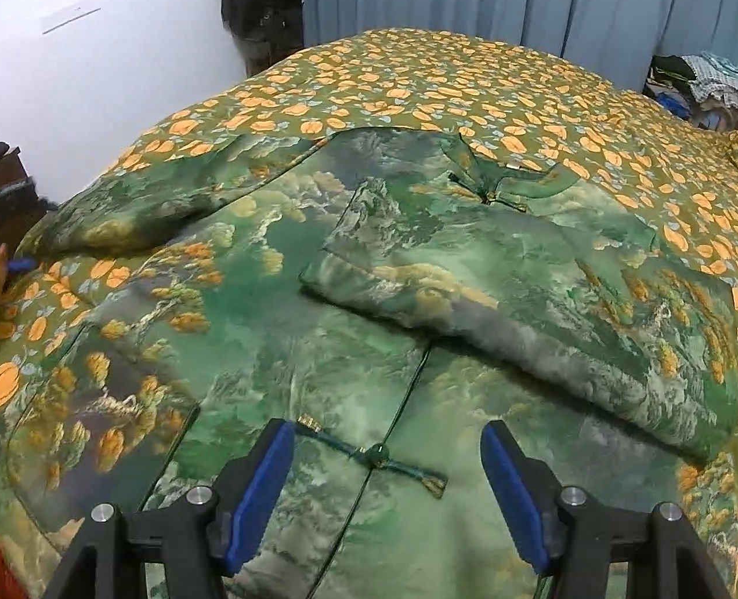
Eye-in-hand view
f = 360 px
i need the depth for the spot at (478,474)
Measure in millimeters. 153
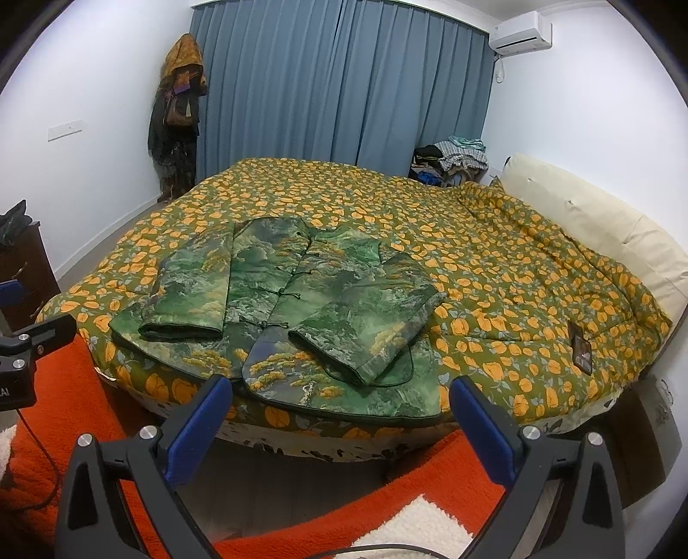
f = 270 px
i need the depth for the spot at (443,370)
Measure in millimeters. 410
